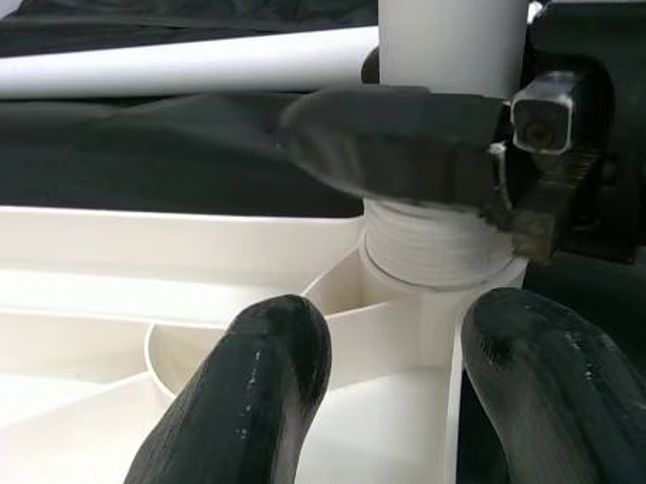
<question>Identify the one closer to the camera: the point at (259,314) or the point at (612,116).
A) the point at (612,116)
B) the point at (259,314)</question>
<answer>B</answer>
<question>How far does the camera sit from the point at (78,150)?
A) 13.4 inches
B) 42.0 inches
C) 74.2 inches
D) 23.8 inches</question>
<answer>A</answer>
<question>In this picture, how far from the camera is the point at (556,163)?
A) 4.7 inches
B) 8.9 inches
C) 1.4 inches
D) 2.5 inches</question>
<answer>A</answer>
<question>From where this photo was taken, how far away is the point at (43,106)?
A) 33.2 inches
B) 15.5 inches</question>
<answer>B</answer>
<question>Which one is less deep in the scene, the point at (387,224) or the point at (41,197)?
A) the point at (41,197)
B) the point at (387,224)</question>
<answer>B</answer>
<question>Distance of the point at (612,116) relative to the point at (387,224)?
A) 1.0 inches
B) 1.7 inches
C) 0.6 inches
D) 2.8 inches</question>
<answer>D</answer>
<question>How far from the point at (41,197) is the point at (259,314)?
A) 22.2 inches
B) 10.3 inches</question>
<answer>B</answer>
